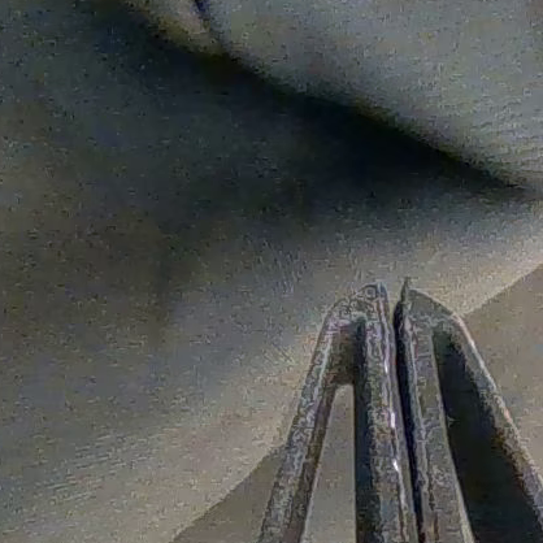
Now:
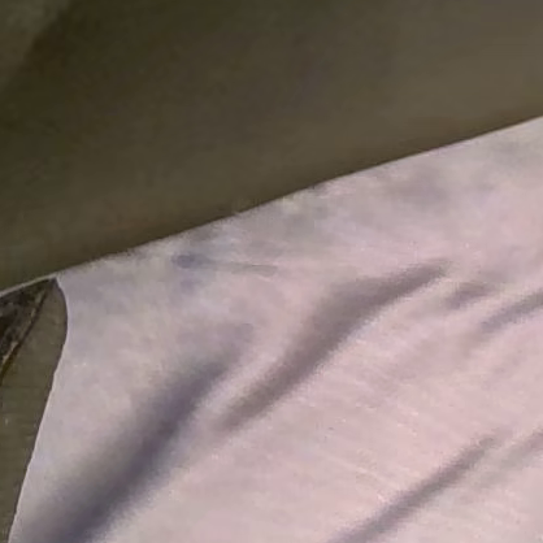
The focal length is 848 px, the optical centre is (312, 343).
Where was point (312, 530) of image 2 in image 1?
out of view
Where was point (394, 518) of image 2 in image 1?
out of view
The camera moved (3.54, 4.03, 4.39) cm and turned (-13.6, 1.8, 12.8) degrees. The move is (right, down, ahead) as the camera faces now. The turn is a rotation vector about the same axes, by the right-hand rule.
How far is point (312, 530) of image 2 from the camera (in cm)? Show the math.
Same point in image 1: out of view, so can't triangulate
Estimated depth ≈ 29.8 cm
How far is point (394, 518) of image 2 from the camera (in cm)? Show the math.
Same point in image 1: out of view, so can't triangulate
Estimated depth ≈ 33.3 cm
